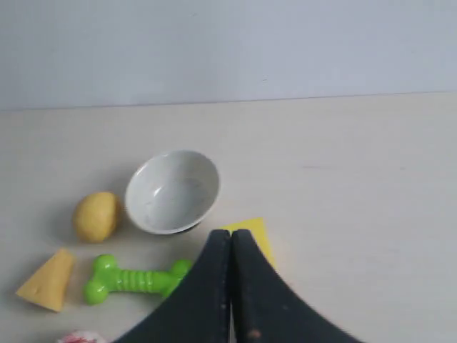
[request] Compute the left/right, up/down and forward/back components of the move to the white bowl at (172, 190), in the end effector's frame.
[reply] left: 7.8 cm, down: 15.2 cm, forward: 36.6 cm
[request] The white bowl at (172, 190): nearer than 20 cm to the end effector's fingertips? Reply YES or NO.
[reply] NO
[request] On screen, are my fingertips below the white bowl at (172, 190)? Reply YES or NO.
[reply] YES
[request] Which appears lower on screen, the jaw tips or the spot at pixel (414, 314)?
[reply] the spot at pixel (414, 314)
